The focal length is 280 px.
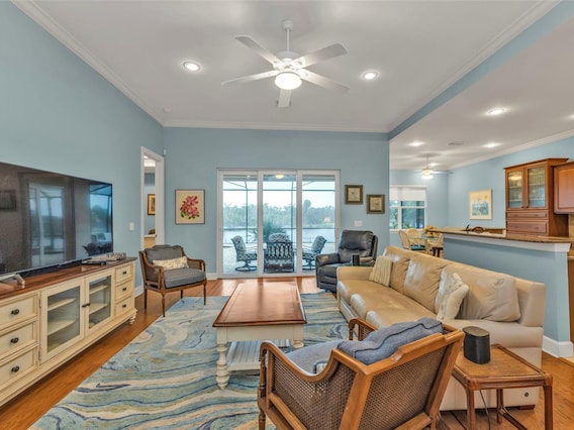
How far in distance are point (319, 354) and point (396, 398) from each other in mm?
616

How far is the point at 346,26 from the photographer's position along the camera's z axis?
2.55 meters

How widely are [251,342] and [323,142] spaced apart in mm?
4192

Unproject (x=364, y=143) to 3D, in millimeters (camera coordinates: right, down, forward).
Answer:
(1608, -1466, 5656)

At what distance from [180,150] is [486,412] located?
5550 mm

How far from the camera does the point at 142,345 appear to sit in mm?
2750

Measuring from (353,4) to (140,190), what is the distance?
12.6ft

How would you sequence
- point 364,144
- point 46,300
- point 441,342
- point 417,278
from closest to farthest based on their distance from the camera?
point 441,342
point 46,300
point 417,278
point 364,144

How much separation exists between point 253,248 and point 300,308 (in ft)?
11.1

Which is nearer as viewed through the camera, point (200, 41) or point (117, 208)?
point (200, 41)

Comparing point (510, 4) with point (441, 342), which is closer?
point (441, 342)

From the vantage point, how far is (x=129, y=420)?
1.77m

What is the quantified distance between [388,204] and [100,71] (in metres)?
5.14

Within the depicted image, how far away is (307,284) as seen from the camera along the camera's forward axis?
5017 millimetres

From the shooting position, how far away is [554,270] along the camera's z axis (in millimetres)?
2302

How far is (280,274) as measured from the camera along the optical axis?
5635mm

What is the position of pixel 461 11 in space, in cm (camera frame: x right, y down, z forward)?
(149, -173, 229)

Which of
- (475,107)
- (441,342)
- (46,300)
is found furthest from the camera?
(475,107)

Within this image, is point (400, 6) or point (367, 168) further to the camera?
point (367, 168)

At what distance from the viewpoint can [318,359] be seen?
1.57 meters

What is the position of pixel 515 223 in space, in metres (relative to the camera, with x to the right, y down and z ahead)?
(4.98, 0.19, 5.78)

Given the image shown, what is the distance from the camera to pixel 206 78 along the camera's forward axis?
3.61m

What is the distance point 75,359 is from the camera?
2.56m
